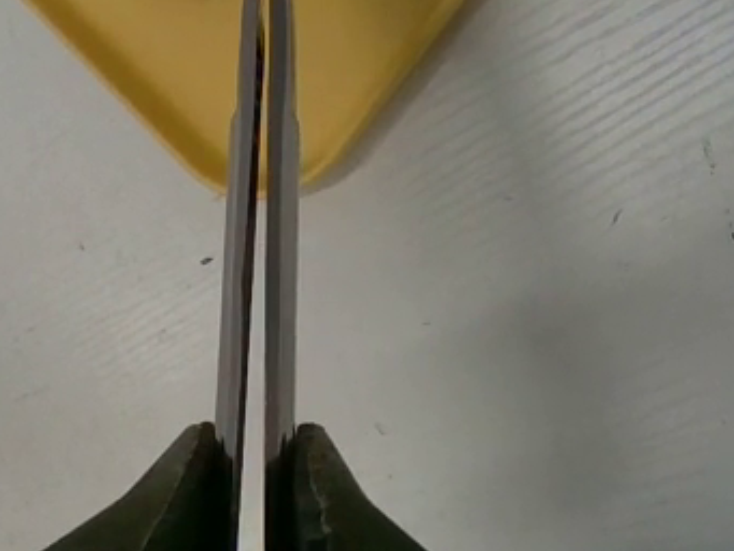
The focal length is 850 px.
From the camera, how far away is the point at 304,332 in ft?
0.817

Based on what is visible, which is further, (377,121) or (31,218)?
(31,218)

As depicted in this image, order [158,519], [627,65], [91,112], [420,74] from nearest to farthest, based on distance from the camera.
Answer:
[158,519], [627,65], [420,74], [91,112]

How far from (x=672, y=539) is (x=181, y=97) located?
0.592 ft

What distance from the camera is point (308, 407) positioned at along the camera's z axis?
0.832 ft

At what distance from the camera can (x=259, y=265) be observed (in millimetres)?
248

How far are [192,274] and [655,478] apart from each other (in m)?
0.146

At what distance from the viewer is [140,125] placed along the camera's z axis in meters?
0.261

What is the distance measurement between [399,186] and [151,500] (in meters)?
0.141

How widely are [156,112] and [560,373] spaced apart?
135 mm

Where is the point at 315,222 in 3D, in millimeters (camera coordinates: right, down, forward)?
(-15, -15, 241)

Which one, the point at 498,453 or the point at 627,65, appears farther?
the point at 498,453

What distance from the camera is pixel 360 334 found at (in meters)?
0.242

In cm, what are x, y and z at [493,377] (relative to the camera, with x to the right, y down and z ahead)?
(3.3, 2.7, 22.7)

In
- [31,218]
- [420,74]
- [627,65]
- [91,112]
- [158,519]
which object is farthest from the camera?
[31,218]

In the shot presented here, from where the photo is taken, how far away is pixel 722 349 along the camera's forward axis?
20.1 cm

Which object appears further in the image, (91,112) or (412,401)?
(91,112)

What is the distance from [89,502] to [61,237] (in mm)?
101

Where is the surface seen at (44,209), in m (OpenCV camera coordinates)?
(-0.111, -0.023, 0.285)

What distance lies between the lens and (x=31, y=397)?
1.007 ft

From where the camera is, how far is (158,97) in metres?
0.251

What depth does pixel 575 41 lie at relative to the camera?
0.203 metres

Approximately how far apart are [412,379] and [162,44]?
0.399ft
